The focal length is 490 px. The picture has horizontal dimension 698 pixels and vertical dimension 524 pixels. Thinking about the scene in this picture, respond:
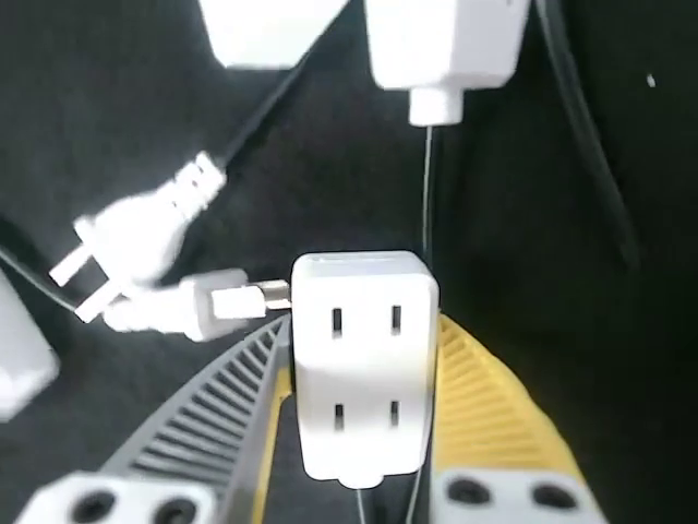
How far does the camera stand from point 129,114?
0.135 metres

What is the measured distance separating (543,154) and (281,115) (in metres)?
0.064

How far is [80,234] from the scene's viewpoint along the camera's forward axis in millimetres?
129

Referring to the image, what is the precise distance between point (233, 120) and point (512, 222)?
0.075m

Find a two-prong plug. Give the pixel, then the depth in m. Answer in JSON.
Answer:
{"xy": [202, 308], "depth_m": 0.117}

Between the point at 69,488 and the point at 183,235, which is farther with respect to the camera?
the point at 183,235

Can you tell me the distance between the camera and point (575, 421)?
0.123m

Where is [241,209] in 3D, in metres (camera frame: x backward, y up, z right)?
(-0.132, 0.013, -0.026)

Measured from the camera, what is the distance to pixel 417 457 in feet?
0.365

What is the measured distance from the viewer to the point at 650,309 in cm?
11.6

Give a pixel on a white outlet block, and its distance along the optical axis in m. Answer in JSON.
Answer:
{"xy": [366, 403], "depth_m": 0.108}

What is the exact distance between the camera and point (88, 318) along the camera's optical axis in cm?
14.5

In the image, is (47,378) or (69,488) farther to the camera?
(47,378)

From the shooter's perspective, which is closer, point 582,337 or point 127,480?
point 127,480

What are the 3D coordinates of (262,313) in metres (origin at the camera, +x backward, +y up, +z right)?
(-0.115, -0.013, -0.018)

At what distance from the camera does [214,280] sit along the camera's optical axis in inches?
4.73

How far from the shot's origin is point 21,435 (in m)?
0.155

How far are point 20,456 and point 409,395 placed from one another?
0.427 ft

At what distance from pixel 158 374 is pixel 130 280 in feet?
0.105
